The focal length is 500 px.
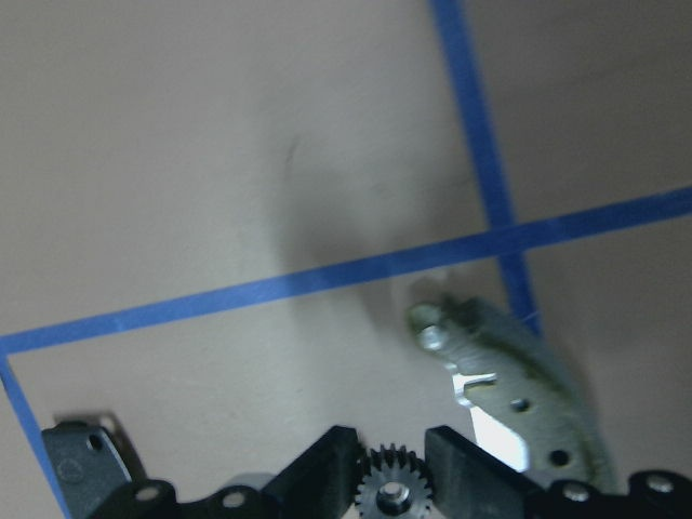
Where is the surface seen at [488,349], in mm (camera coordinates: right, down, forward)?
(47, 30, 170)

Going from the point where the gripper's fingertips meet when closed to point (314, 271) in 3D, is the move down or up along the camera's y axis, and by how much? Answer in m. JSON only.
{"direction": "up", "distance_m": 0.053}

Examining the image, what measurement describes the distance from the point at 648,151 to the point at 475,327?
0.274ft

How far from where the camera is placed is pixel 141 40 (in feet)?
0.61

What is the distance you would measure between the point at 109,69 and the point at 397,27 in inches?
4.35

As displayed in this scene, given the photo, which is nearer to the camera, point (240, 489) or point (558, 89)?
point (240, 489)

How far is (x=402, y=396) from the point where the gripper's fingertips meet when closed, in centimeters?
5.0

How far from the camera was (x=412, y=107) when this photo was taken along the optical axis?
0.18 metres

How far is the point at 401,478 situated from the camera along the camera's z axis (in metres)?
0.12

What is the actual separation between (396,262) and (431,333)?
32 millimetres

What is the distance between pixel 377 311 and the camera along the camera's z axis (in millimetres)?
201

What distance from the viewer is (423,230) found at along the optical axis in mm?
189

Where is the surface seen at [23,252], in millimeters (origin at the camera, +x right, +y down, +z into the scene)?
(-144, -4, 221)

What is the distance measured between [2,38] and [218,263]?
4.78 inches

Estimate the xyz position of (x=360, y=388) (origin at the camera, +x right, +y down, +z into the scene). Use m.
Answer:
(0.005, 0.054, 0.212)

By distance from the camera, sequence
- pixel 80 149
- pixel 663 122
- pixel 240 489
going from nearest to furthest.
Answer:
1. pixel 240 489
2. pixel 663 122
3. pixel 80 149

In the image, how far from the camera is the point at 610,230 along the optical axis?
0.18 m

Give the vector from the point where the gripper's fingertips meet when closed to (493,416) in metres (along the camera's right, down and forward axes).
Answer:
(0.042, 0.001, 0.028)

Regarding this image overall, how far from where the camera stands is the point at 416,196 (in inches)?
7.33

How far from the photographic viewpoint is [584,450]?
17.8 cm

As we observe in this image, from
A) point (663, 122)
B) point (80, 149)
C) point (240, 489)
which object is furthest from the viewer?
point (80, 149)

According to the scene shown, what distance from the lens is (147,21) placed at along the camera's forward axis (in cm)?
18.5

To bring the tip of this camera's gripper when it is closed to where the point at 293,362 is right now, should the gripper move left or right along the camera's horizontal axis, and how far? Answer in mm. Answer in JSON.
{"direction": "left", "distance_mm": 36}

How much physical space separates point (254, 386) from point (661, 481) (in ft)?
0.52

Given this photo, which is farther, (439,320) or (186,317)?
(186,317)

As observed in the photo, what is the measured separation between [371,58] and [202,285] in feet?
0.37

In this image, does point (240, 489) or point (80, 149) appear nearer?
point (240, 489)
